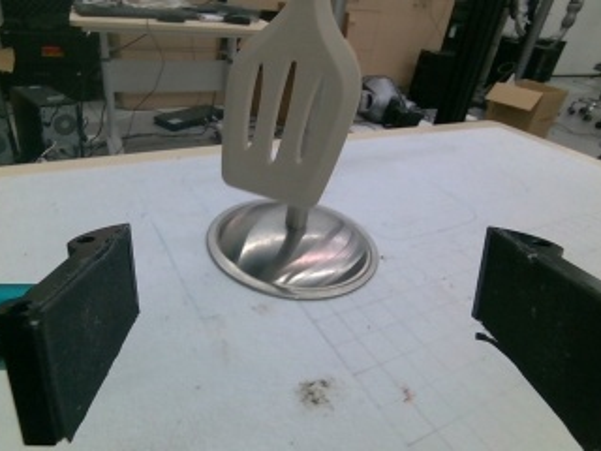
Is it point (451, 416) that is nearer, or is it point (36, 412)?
point (36, 412)

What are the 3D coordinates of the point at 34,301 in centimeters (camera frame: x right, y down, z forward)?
(-3.9, 1.1, 5.7)

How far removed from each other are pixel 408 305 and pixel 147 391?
0.19 m

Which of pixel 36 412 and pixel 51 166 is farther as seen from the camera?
pixel 51 166

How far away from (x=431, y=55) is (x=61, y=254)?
3.50m

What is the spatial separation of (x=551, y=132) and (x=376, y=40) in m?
1.52

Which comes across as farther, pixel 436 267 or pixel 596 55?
pixel 596 55

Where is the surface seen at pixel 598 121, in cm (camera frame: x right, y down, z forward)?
(247.5, -87.3, 361.7)

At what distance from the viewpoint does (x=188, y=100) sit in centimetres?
259.1

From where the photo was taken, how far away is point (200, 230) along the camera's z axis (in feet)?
1.17

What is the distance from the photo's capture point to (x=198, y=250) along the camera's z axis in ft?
1.09

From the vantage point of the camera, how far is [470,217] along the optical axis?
452 mm

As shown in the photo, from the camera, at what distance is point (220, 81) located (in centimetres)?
205.3

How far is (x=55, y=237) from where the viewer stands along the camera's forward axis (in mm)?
317

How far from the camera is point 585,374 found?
7.1 centimetres

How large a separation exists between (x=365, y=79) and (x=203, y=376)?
2.81 metres

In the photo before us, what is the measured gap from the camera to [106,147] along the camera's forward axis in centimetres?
191.9
